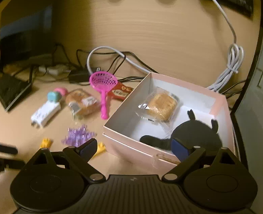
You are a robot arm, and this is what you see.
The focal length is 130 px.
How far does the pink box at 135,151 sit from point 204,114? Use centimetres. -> Somewhere around 22.7 cm.
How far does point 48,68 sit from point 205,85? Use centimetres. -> Somewhere around 61.7 cm.
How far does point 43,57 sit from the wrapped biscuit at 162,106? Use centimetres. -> Somewhere around 38.9 cm.
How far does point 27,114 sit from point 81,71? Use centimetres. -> Somewhere around 22.8 cm.
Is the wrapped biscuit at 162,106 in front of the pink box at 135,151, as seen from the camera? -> no
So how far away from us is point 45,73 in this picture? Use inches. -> Roughly 18.7 in.
